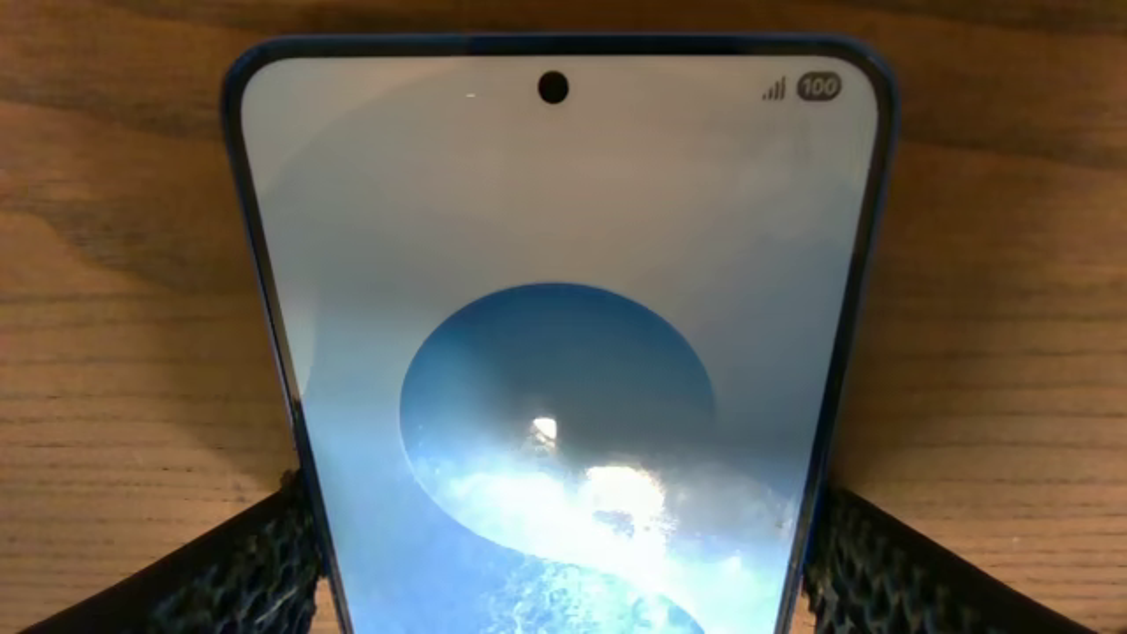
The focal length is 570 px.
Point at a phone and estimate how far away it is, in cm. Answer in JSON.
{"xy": [560, 212], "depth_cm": 7.0}
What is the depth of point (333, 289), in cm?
7.5
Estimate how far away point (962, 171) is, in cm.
7.2
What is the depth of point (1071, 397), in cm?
8.5
